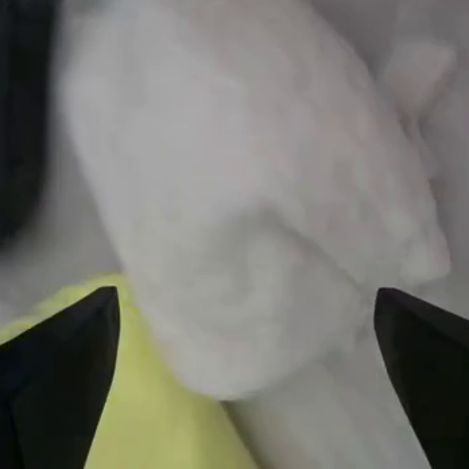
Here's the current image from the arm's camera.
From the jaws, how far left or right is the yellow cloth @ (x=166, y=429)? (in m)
0.033 m left.
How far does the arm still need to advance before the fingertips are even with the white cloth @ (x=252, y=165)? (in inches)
3.5 in.
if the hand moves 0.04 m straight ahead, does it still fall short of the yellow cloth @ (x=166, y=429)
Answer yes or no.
Yes.
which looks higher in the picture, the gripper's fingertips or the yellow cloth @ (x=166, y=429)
The gripper's fingertips.
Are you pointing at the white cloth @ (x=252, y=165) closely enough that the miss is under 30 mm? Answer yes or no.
Yes.
